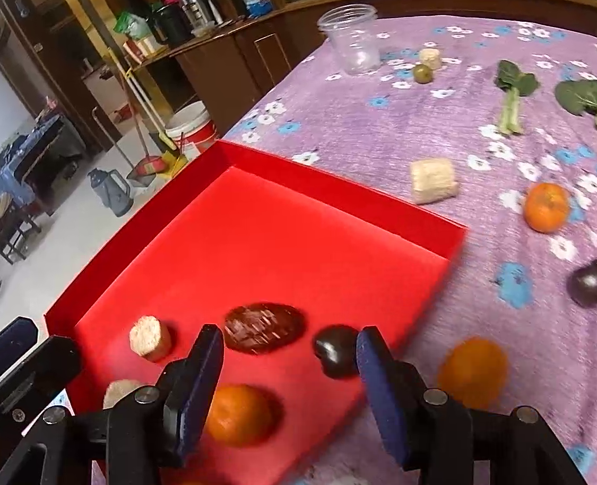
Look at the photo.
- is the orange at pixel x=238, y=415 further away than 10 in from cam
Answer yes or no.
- no
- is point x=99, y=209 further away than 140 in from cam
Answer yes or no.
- no
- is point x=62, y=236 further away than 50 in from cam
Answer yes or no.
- yes
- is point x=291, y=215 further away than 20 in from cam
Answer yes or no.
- no
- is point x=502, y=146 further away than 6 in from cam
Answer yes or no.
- yes
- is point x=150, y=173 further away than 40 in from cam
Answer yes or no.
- yes
